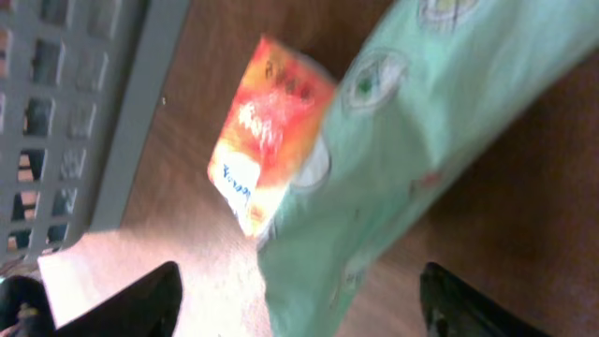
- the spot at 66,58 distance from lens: 18 cm
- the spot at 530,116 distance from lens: 9 cm
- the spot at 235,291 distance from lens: 18 cm
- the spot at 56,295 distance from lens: 46 cm
